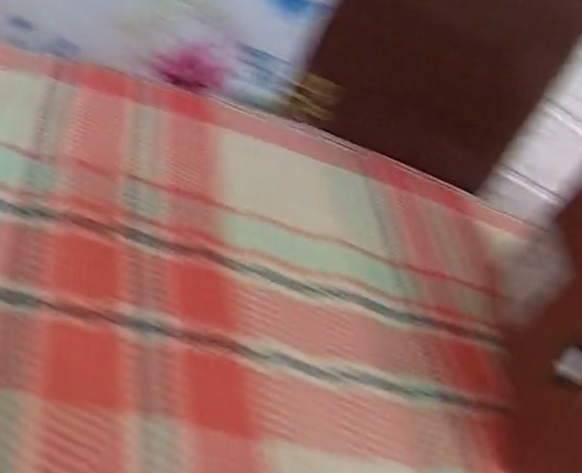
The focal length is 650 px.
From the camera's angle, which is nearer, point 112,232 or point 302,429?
point 302,429

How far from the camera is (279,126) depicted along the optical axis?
408mm

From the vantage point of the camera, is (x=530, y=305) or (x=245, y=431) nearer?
(x=245, y=431)

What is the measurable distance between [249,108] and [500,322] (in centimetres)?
20.0

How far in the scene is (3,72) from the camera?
0.305 metres

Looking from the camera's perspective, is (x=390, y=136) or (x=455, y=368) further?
(x=390, y=136)

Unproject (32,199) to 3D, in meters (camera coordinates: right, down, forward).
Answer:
(-0.100, -0.017, 0.242)

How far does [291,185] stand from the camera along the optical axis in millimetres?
350

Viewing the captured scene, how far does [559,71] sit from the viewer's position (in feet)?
1.526

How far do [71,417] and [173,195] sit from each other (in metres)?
0.135

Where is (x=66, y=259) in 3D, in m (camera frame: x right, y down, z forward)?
(-0.081, 0.007, 0.227)

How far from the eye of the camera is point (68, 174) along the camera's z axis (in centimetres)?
26.5

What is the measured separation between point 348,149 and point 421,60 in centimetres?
8.5

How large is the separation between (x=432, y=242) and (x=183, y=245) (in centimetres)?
17.8

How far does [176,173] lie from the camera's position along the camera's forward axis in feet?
1.006

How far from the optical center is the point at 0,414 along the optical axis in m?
0.164

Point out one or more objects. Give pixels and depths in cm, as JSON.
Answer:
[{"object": "cloth", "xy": [35, 275], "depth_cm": 21.3}]

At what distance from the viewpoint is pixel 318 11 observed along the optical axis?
400mm
